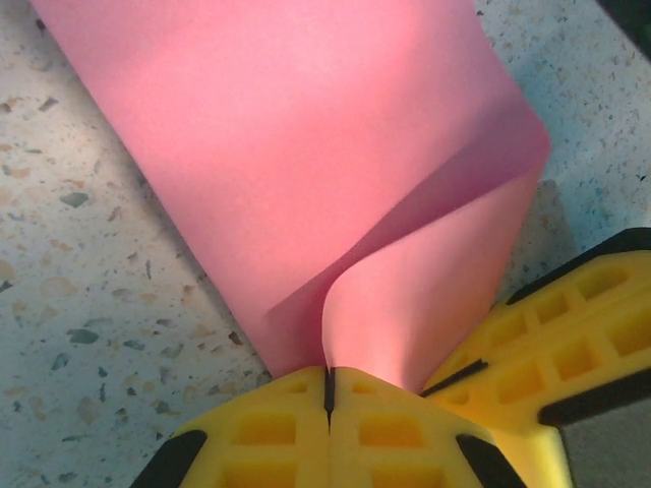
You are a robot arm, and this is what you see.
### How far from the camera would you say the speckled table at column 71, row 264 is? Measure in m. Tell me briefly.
Close to 0.075 meters.

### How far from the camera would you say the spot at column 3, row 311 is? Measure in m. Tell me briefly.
Close to 0.072 meters.

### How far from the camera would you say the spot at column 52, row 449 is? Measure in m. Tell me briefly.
Close to 0.076 meters.

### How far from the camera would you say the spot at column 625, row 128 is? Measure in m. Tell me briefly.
Close to 0.131 meters.

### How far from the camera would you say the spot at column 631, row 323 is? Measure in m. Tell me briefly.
Close to 0.075 meters.

